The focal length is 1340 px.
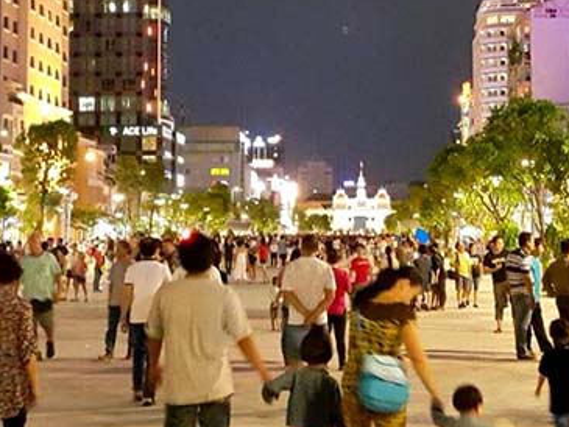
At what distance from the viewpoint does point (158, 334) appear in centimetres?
824

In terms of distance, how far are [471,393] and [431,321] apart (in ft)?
68.0

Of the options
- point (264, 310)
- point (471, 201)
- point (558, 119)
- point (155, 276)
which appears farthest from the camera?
point (471, 201)

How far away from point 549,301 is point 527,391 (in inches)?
813

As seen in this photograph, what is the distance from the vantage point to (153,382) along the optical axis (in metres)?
8.31

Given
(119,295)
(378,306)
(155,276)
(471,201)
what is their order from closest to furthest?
(378,306) → (155,276) → (119,295) → (471,201)

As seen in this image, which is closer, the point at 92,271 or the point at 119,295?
the point at 119,295

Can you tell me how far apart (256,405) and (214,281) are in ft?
18.2

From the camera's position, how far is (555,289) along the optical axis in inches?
609

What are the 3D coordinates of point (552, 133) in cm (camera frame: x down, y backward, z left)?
(-253, -4199, -847)

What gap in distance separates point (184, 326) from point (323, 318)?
5.68 meters

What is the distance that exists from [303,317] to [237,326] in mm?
4958

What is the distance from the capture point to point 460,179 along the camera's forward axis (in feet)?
187

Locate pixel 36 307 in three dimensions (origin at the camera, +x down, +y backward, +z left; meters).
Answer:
(1.22, -17.63, 3.22)

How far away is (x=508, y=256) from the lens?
18626 millimetres

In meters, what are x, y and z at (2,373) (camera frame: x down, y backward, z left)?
(1.01, -8.63, 1.78)

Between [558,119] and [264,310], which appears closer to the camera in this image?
[264,310]

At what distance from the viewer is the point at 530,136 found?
4394cm

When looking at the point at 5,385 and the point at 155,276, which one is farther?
the point at 155,276

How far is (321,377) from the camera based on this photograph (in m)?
8.24

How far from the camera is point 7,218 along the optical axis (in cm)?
6543

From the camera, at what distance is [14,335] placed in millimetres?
8715

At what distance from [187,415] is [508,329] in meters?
18.1
